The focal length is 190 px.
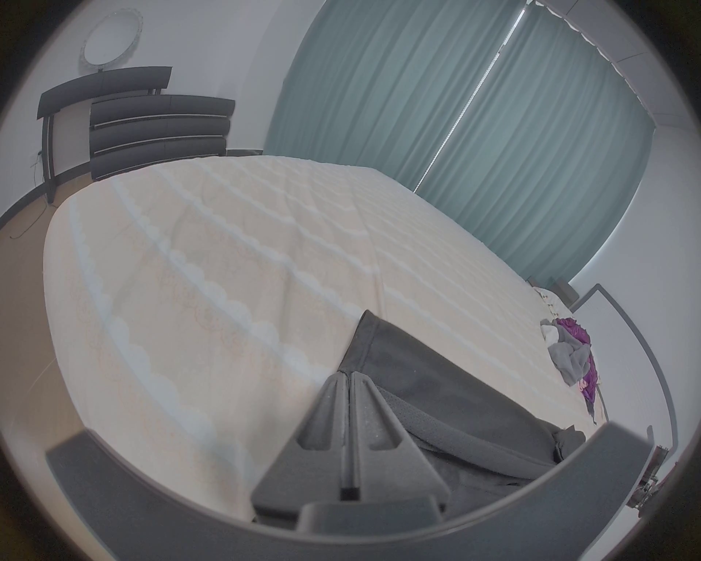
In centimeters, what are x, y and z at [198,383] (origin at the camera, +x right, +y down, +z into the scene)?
(-9.4, 6.4, 8.9)

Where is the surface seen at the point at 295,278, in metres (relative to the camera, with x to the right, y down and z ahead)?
(-0.055, -0.002, 0.187)

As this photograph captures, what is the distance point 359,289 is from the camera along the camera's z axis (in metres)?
0.220

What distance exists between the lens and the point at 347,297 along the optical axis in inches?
7.97

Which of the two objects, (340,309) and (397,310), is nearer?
(340,309)

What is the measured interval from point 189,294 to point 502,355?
17.20 inches

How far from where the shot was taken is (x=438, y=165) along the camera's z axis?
1274 mm

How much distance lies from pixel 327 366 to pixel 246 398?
0.207 feet

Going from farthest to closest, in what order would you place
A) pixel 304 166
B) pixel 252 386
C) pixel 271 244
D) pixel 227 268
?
pixel 304 166, pixel 271 244, pixel 227 268, pixel 252 386

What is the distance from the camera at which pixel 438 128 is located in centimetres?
114.0

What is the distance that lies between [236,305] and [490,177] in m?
1.760

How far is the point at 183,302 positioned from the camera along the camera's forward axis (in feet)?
0.380

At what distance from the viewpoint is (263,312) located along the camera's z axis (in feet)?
0.475

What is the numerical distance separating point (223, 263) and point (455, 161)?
168.1 centimetres

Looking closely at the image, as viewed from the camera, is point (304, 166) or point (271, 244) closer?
point (271, 244)

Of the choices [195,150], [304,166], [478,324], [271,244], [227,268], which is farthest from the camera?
[195,150]

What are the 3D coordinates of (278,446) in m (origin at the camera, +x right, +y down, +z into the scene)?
(-0.043, 0.099, 0.086)

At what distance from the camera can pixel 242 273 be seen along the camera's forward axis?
0.161 m

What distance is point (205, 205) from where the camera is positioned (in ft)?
0.672

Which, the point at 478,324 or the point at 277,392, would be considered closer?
the point at 277,392

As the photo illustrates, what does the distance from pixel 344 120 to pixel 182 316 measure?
1953 millimetres

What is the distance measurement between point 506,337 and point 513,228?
1.488 m

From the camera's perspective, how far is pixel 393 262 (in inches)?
11.87
